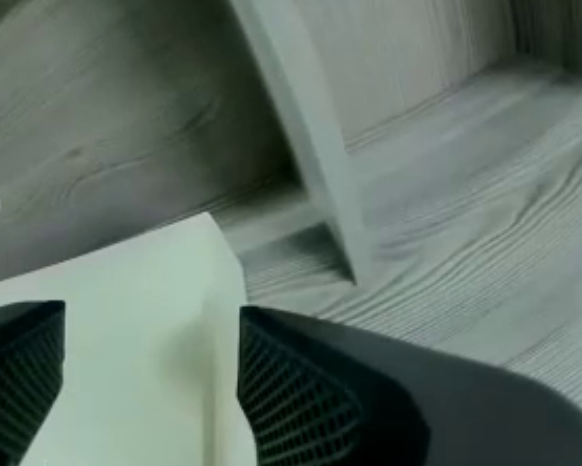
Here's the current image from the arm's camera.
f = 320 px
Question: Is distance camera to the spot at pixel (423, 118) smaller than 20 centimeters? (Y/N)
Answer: N.

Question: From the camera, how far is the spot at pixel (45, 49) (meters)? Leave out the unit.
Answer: 0.155

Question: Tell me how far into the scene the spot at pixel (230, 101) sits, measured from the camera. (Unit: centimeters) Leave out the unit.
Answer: 23.5

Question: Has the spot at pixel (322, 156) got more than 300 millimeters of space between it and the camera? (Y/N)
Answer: N.

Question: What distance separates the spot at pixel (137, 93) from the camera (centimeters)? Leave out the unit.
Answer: 20.6

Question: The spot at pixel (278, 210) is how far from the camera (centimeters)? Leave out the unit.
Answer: 26.0

